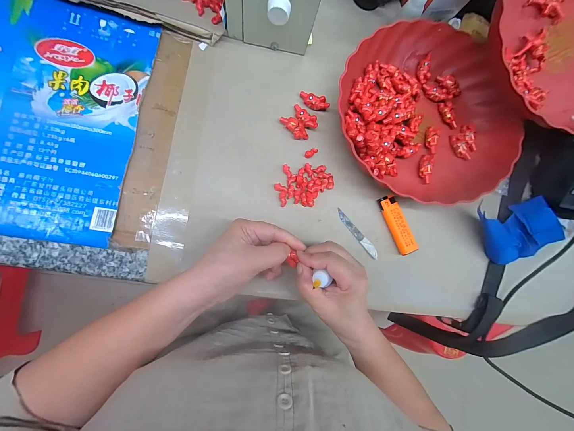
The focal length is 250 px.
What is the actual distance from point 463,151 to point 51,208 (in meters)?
0.519

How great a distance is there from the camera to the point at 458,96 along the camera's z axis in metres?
0.380

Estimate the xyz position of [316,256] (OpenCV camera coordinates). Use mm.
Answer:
(30, 43, 263)

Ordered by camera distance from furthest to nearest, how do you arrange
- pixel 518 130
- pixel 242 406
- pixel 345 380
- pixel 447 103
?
pixel 447 103
pixel 518 130
pixel 345 380
pixel 242 406

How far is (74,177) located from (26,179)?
0.046 m

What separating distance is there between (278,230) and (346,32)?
1.047ft

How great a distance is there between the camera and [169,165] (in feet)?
1.013

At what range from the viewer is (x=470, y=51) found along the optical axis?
0.348 metres

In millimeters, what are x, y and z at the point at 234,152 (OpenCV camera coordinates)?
(-67, -81, 325)

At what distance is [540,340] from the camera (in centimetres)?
35.5

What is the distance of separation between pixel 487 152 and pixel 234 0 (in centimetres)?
37.7

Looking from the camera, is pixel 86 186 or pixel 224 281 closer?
pixel 224 281

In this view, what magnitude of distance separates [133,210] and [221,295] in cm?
14.9

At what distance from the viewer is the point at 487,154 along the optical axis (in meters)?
0.345

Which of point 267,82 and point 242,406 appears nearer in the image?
point 242,406

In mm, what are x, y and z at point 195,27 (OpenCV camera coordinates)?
(-115, -237, 319)

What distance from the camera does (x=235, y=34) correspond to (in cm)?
33.4

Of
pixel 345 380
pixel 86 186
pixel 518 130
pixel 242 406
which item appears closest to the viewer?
pixel 242 406

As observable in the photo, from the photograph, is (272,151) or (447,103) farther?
(447,103)

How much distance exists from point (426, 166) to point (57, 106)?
46.3 cm

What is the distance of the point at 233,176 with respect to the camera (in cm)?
32.1

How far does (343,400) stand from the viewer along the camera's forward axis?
8.39 inches

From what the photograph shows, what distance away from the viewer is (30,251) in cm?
28.2
